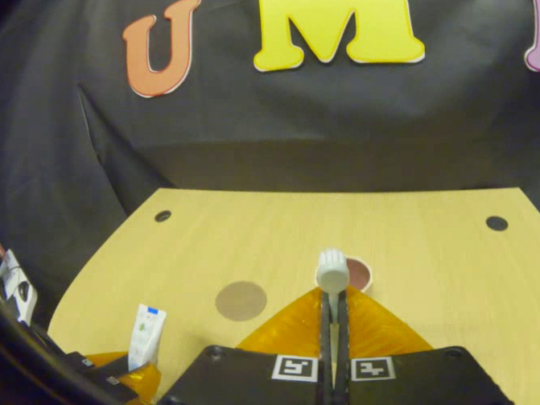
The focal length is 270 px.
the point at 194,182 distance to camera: 30.7 in
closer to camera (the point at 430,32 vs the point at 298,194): the point at 430,32
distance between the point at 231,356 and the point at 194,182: 29.3 in
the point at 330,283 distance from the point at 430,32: 19.8 in
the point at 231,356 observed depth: 3.0 in
